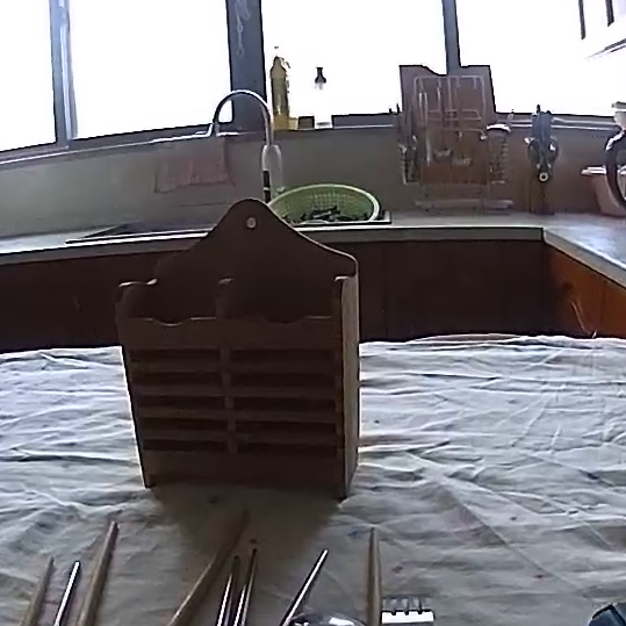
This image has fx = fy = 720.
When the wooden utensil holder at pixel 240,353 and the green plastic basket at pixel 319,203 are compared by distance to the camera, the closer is the wooden utensil holder.
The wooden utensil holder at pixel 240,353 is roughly 6 inches across.
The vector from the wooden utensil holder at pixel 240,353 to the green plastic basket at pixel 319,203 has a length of 60 inches.
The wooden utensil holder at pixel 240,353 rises 6 inches from the tabletop.
